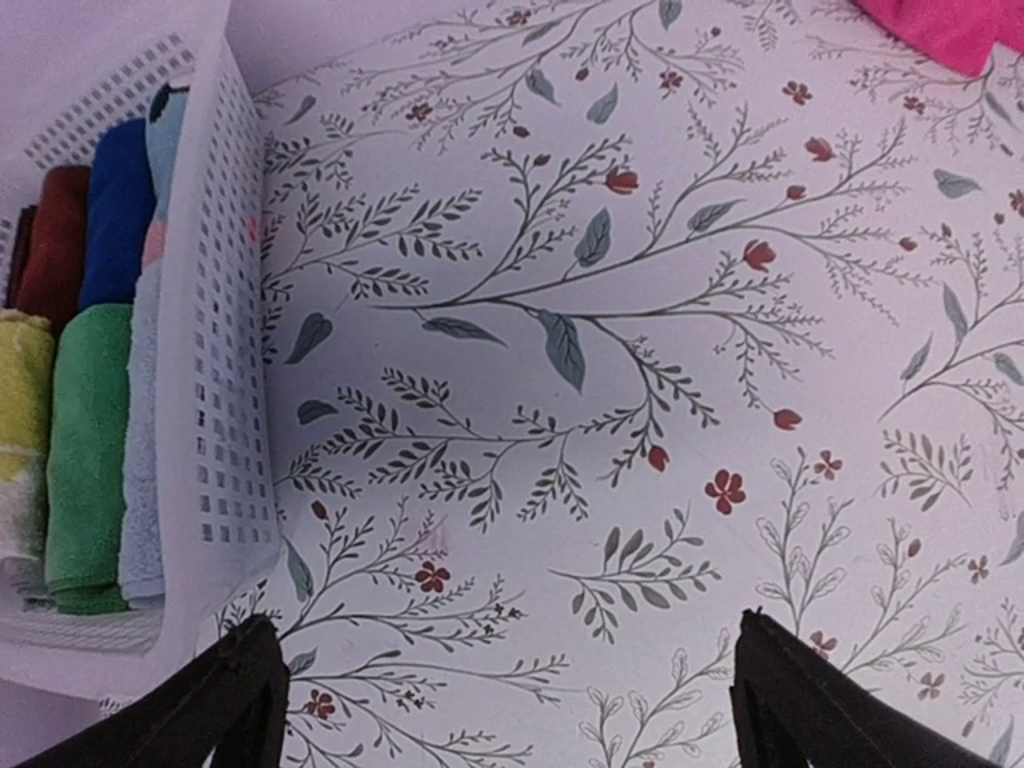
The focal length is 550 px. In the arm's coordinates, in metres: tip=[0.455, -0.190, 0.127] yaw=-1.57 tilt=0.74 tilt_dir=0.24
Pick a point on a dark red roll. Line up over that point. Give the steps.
Dark red roll: at (56, 240)
Spot straight below the gripper: (574, 584)
Offset right in the picture ≈ -0.318 m
Offset up in the picture ≈ 0.183 m
Picture right, in the arm's axes = (cos(yaw), sin(yaw)) = (cos(-1.57), sin(-1.57)) = (0.001, -1.000)
Picture up, in the arm's axes = (-sin(yaw), cos(yaw)) = (1.000, 0.001)
Move = offset right × picture right + offset up × picture up = -0.318 × (0.001, -1.000) + 0.183 × (1.000, 0.001) = (0.183, 0.318) m
Target = tip + move = (0.455, -0.190) + (0.183, 0.318) = (0.638, 0.128) m
Distance to move = √(0.183² + 0.318²) = 0.367 m
Lined up to begin with (within 0.02 m)? 0.367 ≥ 0.02, so no
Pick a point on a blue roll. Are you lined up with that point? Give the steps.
Blue roll: at (116, 208)
Spot straight below the gripper: (574, 584)
Offset right in the picture ≈ -0.251 m
Offset up in the picture ≈ 0.189 m
Picture right, in the arm's axes = (cos(yaw), sin(yaw)) = (cos(-1.57), sin(-1.57)) = (0.001, -1.000)
Picture up, in the arm's axes = (-sin(yaw), cos(yaw)) = (1.000, 0.001)
Move = offset right × picture right + offset up × picture up = -0.251 × (0.001, -1.000) + 0.189 × (1.000, 0.001) = (0.189, 0.251) m
Target = tip + move = (0.455, -0.190) + (0.189, 0.251) = (0.644, 0.061) m
Distance to move = √(0.189² + 0.251²) = 0.314 m
Lined up (within 0.02 m)? 0.314 ≥ 0.02, so no
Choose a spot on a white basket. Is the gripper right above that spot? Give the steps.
White basket: at (224, 320)
Spot straight below the gripper: (574, 584)
Offset right in the picture ≈ -0.143 m
Offset up in the picture ≈ 0.106 m
Picture right, in the arm's axes = (cos(yaw), sin(yaw)) = (cos(-1.57), sin(-1.57)) = (0.001, -1.000)
Picture up, in the arm's axes = (-sin(yaw), cos(yaw)) = (1.000, 0.001)
Move = offset right × picture right + offset up × picture up = -0.143 × (0.001, -1.000) + 0.106 × (1.000, 0.001) = (0.106, 0.143) m
Target = tip + move = (0.455, -0.190) + (0.106, 0.143) = (0.561, -0.047) m
Distance to move = √(0.106² + 0.143²) = 0.178 m
Lined up (within 0.02 m)? 0.178 ≥ 0.02, so no
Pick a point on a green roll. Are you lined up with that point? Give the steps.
Green roll: at (88, 456)
Spot straight below the gripper: (574, 584)
Offset right in the picture ≈ -0.216 m
Offset up in the picture ≈ 0.043 m
Picture right, in the arm's axes = (cos(yaw), sin(yaw)) = (cos(-1.57), sin(-1.57)) = (0.001, -1.000)
Picture up, in the arm's axes = (-sin(yaw), cos(yaw)) = (1.000, 0.001)
Move = offset right × picture right + offset up × picture up = -0.216 × (0.001, -1.000) + 0.043 × (1.000, 0.001) = (0.043, 0.216) m
Target = tip + move = (0.455, -0.190) + (0.043, 0.216) = (0.498, 0.026) m
Distance to move = √(0.043² + 0.216²) = 0.220 m
Lined up (within 0.02 m)? 0.220 ≥ 0.02, so no
